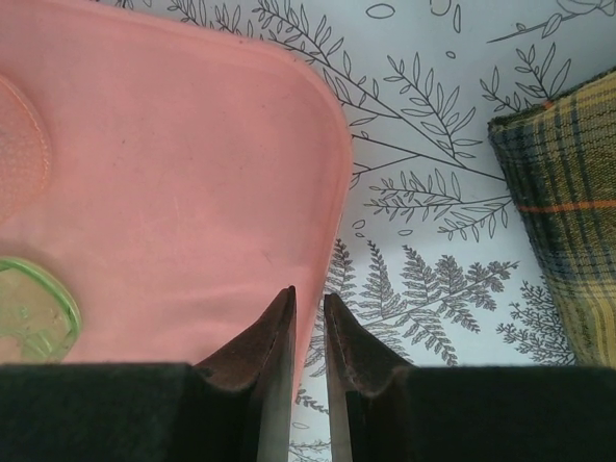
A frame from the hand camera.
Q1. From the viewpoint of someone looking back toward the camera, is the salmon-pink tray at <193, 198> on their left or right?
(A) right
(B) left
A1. (A)

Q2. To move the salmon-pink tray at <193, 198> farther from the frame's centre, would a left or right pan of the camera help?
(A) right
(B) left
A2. (A)

